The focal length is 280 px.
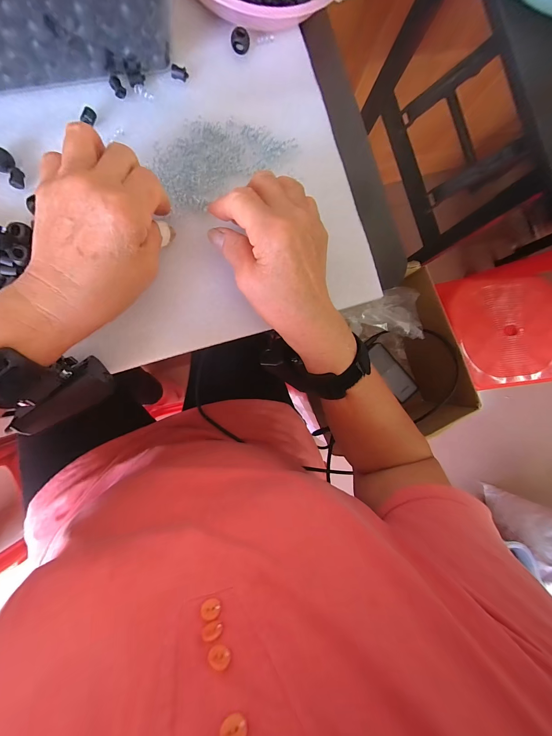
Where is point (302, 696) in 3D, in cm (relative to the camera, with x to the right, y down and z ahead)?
(1.3, 16.8, 14.5)

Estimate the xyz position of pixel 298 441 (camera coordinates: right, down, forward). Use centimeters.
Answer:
(3.6, 11.8, 45.8)

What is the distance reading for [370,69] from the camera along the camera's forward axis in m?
0.600

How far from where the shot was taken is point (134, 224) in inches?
7.05

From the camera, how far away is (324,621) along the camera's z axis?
0.551ft

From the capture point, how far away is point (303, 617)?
0.561 ft

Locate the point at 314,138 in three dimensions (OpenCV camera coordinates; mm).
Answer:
(38, -227, 280)

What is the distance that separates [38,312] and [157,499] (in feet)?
0.594

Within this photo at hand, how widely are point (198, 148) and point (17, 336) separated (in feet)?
0.725

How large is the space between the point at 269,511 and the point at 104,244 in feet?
0.745

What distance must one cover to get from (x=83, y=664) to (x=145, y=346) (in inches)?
8.10

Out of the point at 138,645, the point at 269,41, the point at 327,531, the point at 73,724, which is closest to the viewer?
the point at 73,724

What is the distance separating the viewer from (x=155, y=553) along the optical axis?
207 millimetres

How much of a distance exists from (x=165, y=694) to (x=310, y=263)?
0.267 metres

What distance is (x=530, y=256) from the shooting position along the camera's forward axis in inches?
38.27

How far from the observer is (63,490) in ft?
1.228

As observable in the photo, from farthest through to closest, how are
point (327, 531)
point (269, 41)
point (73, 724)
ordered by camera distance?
point (269, 41), point (327, 531), point (73, 724)

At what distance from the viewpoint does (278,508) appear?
0.765 ft

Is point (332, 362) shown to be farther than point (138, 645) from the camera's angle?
Yes

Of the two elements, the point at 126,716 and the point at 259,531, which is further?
the point at 259,531

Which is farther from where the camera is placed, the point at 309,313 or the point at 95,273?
the point at 309,313

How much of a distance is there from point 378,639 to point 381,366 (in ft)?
1.564

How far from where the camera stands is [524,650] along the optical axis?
14.9 centimetres
